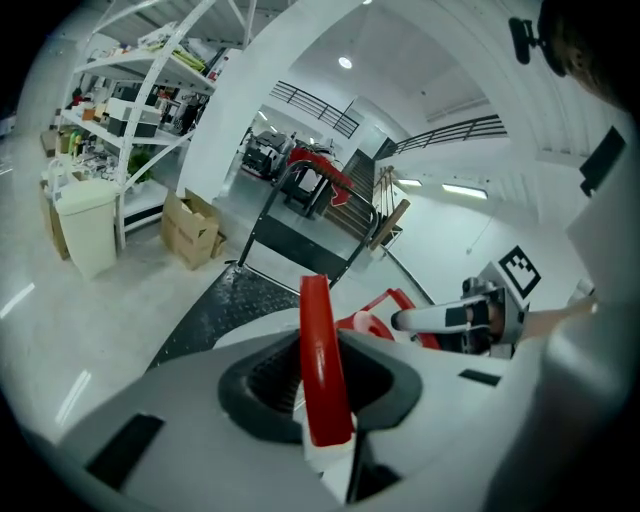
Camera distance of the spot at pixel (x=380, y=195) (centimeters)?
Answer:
About 405.0 centimeters.
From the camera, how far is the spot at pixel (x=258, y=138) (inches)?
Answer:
About 92.0 inches.
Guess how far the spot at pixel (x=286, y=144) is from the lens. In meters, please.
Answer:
About 2.825 meters.
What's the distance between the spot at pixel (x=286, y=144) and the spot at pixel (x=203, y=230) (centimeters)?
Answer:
About 313.7 centimeters.
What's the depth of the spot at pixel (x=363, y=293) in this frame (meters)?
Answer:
About 1.352 meters.
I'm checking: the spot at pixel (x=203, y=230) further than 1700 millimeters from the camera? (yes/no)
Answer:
No.
